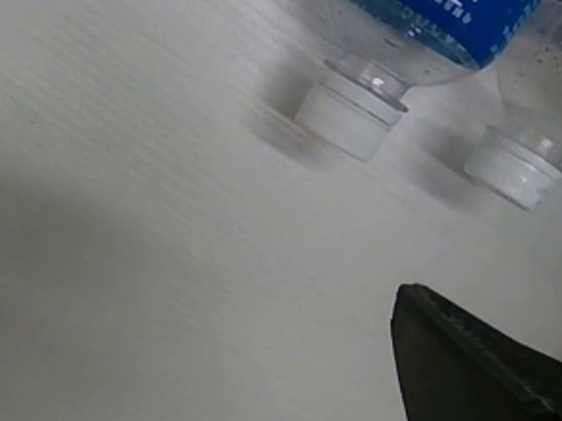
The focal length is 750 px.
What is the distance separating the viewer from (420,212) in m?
0.305

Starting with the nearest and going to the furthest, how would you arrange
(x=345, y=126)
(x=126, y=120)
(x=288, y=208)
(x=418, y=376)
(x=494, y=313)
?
(x=418, y=376) → (x=345, y=126) → (x=126, y=120) → (x=288, y=208) → (x=494, y=313)

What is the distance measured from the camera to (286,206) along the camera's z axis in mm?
293

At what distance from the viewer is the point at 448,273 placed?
31.6cm

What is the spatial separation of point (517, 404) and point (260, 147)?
20.2 cm

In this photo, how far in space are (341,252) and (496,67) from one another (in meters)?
0.091

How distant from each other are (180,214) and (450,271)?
0.378 ft

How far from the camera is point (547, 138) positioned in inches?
10.17

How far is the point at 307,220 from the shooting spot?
0.296m

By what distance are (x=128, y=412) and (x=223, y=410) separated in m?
0.040

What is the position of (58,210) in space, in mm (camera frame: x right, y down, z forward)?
(-84, 0, 274)

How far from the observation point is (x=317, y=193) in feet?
0.965

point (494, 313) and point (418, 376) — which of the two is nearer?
point (418, 376)

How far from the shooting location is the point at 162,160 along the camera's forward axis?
10.92 inches

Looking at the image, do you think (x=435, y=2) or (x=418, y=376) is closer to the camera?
(x=418, y=376)

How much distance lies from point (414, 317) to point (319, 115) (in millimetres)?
119

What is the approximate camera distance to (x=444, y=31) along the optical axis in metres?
0.225

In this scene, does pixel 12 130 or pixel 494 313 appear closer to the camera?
pixel 12 130

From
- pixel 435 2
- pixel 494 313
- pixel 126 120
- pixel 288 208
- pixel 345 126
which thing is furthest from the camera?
pixel 494 313

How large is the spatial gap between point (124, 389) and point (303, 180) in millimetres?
112

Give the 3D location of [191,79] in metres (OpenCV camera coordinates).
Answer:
(-0.033, -0.048, 0.271)

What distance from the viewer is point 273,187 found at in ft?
0.949

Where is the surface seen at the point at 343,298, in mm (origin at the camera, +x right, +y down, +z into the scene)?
(25, 36, 310)
